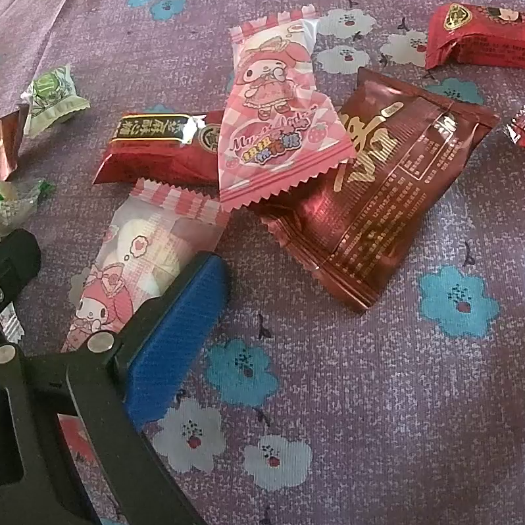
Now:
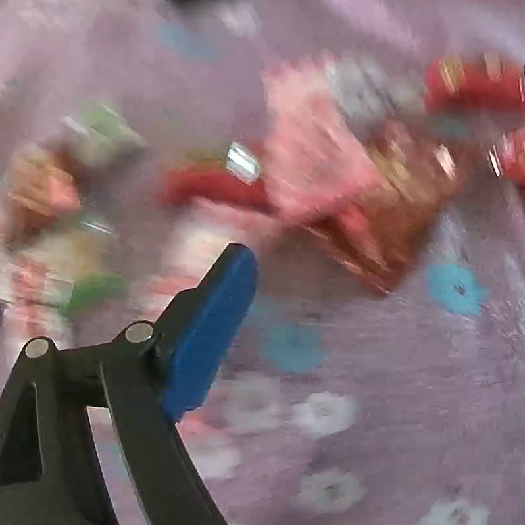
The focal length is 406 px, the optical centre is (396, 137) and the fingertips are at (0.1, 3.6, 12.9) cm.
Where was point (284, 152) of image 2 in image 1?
[239, 120]
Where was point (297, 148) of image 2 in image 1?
[254, 115]
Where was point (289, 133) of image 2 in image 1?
[247, 98]
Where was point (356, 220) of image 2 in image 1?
[323, 207]
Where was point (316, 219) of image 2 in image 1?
[271, 206]
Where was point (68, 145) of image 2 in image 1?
[18, 116]
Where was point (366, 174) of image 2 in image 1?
[339, 147]
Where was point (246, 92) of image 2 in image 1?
[213, 51]
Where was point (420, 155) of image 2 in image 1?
[412, 123]
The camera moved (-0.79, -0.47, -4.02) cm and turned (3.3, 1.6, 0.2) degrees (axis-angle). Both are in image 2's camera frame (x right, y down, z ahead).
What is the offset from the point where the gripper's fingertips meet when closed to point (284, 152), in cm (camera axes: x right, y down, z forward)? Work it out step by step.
Match in image 1: (239, 120)
Lens distortion: small
Corrected for the turn = (239, 120) rotated by (-3.3, -1.6, -0.2) degrees = (226, 144)
Shift in x = 226 - 284 = -58 px
Pixels from centre = 226 - 396 = -170 px
Depth = (focal length · move right - pixels from centre · move ahead) / shift = (406 · (-0.79) - (-170) · (-4.02)) / (-58) = (-320.74 - 683.4) / (-58) = -1004.14 / (-58) = 17.3 cm
Right of the camera ≈ -4.9 cm
Down from the camera ≈ 0.6 cm
Offset = (right, down, depth) - fingertips = (-4.9, 0.6, 17.3) - (0.1, 3.6, 12.9) = (-5.0, -3.0, 4.4) cm
Would closing now pinch that exact spot? no
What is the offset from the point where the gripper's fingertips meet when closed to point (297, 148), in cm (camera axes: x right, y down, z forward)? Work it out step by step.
Match in image 1: (254, 115)
Lens distortion: small
Corrected for the turn = (254, 115) rotated by (-3.3, -1.6, -0.2) degrees = (241, 139)
Shift in x = 241 - 297 = -56 px
Pixels from centre = 241 - 396 = -155 px
Depth = (focal length · move right - pixels from centre · move ahead) / shift = (406 · (-0.79) - (-155) · (-4.02)) / (-56) = (-320.74 - 623.1) / (-56) = -943.84 / (-56) = 16.9 cm
Right of the camera = (x - centre x) · depth / focal length = (297 - 396) · 16.9 / 406 = -4.1 cm
Down from the camera = (y - centre y) · depth / focal length = (148 - 137) · 16.9 / 406 = 0.5 cm
Offset = (right, down, depth) - fingertips = (-4.1, 0.5, 16.9) - (0.1, 3.6, 12.9) = (-4.2, -3.1, 4.0) cm
Would closing now pinch that exact spot? no
